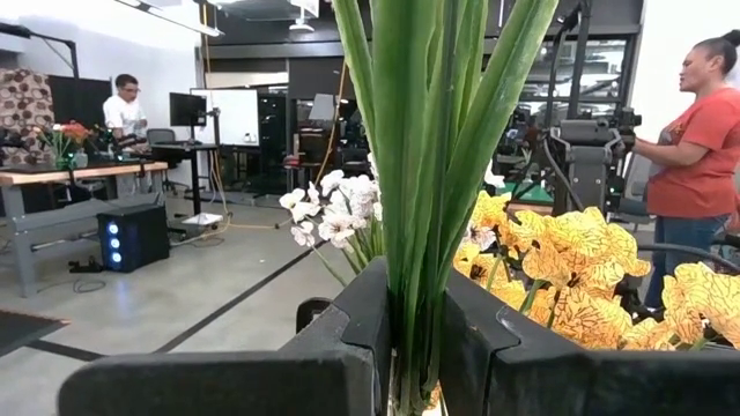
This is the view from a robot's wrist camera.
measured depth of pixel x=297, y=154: 421 cm
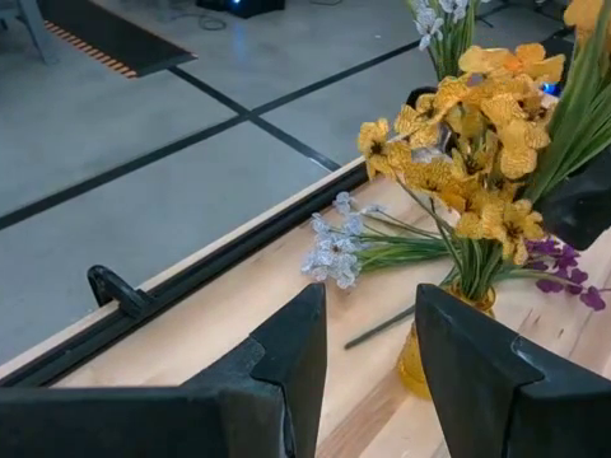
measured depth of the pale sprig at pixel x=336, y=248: 41 cm
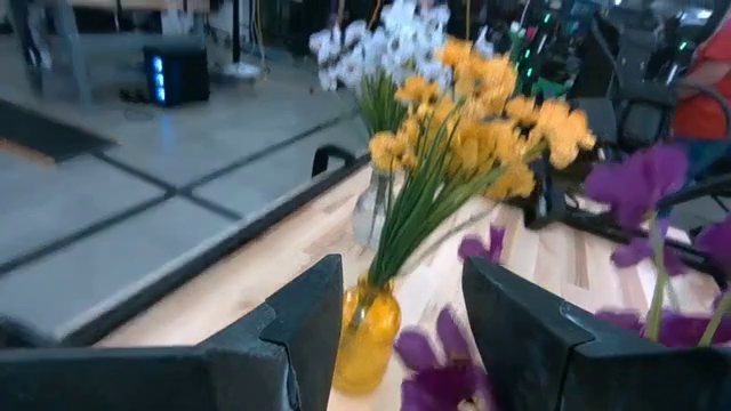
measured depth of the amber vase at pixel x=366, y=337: 34 cm
